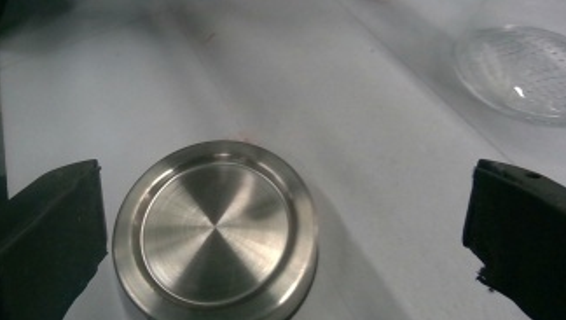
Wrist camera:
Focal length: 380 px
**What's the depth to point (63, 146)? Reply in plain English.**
The camera is separated from point (63, 146) by 17.3 cm.

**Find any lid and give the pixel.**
(217, 238)

